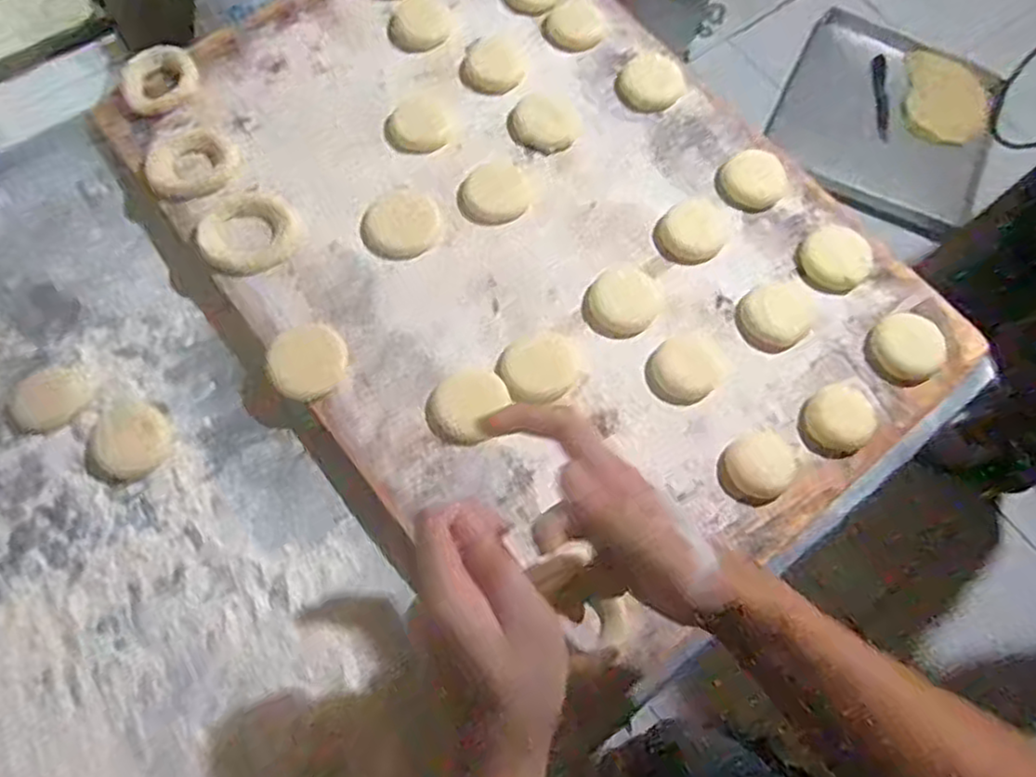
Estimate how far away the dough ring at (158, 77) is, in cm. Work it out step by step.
Edge pixels: (119, 81), (199, 81)
Real size ≈ 6.7 cm
Size in pixels = 199 − 119 = 80 px
Focal length ≈ 720 px
Distance from the camera = focal length × real size ÷ size in pixels = 720 × 6.7 ÷ 80 = 60.3 cm
